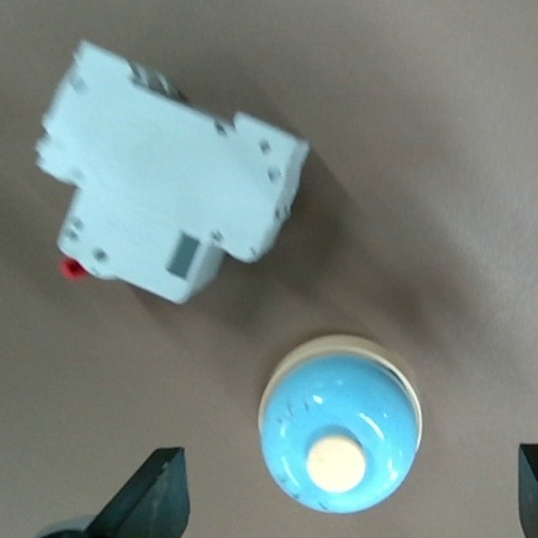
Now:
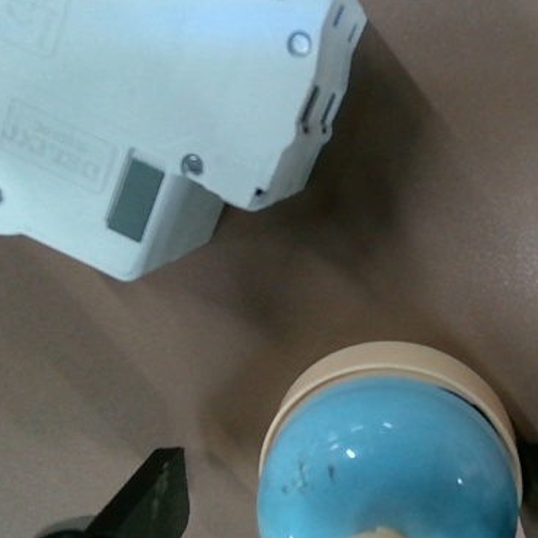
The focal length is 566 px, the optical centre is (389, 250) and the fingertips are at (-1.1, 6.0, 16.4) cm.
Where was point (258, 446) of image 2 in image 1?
[257, 404]
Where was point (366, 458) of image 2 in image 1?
[328, 400]
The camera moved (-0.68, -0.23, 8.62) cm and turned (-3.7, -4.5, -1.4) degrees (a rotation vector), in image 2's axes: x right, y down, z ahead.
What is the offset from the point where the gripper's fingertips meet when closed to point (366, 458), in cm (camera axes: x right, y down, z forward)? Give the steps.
In image 1: (328, 400)
Lens distortion: small
With the camera's turn undone = (328, 400) rotated by (3.7, 4.5, 1.4) degrees = (370, 360)
Disparity in y = 360 - 458 = -98 px
Pixels from centre = 360 - 250 = 110 px
Depth = (focal length × move down - pixels from centre × move ahead) / disparity = (566 × (-0.23) - 110 × 8.62) / (-98) = (-130.18 - 948.2) / (-98) = -1078.38 / (-98) = 11.0 cm
Right of the camera = (x - centre x) × depth / focal length = (366 - 389) × 11.0 / 566 = -0.4 cm
Down from the camera = (y - centre y) × depth / focal length = (458 - 250) × 11.0 / 566 = 4.0 cm
Offset = (right, down, depth) - fingertips = (-0.4, 4.0, 11.0) - (-1.1, 6.0, 16.4) = (0.7, -2.0, -5.4) cm
Between the fingers? no
